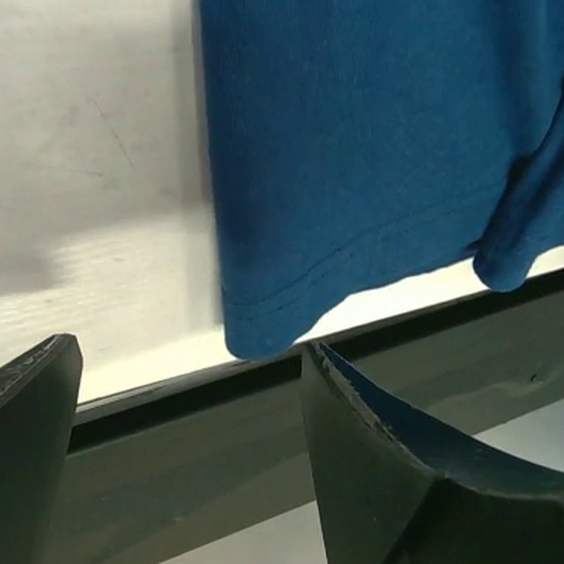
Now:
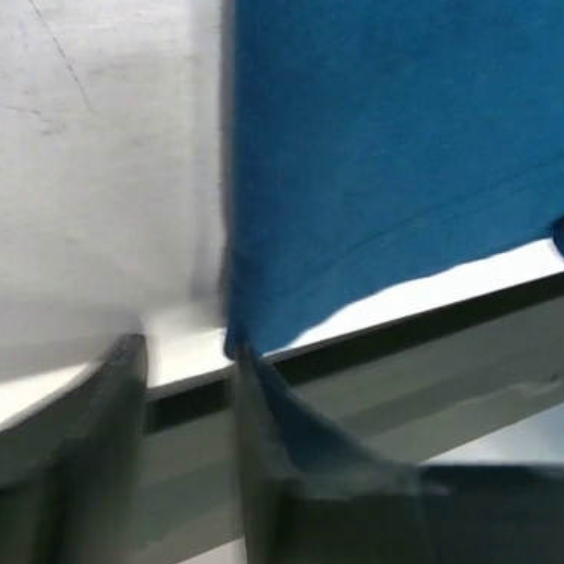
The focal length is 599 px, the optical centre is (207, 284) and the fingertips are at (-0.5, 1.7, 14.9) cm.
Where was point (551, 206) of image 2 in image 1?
[474, 227]
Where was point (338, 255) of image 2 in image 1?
[307, 269]
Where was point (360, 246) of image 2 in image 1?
[323, 261]
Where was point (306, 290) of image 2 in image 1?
[286, 299]
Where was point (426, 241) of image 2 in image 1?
[375, 256]
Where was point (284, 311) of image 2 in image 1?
[269, 316]
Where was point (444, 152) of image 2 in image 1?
[378, 185]
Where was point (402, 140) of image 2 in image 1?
[342, 176]
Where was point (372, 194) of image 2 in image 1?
[324, 219]
